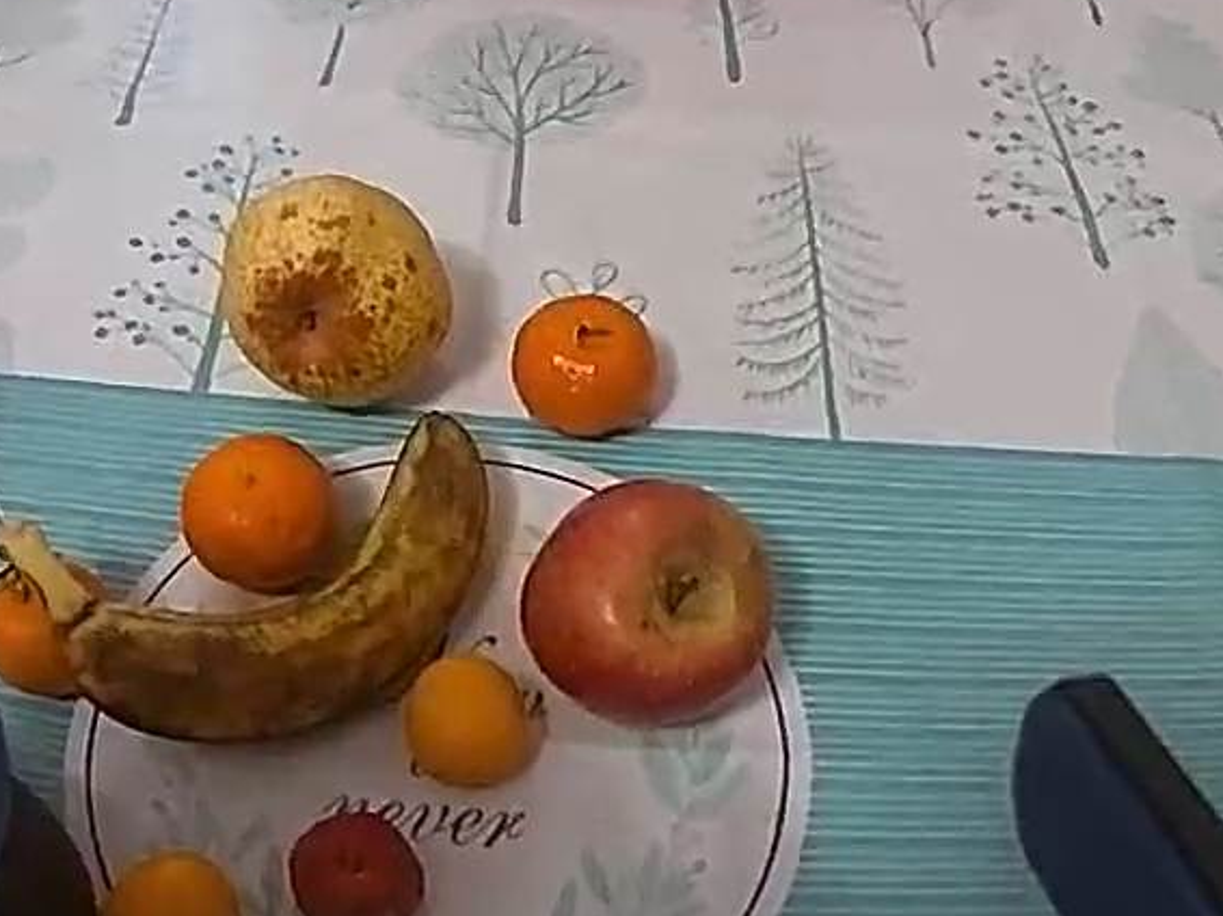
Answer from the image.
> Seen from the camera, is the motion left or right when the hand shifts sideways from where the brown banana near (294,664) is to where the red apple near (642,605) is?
Right
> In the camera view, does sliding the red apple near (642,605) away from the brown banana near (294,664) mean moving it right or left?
Right
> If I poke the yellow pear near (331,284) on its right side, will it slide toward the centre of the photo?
No
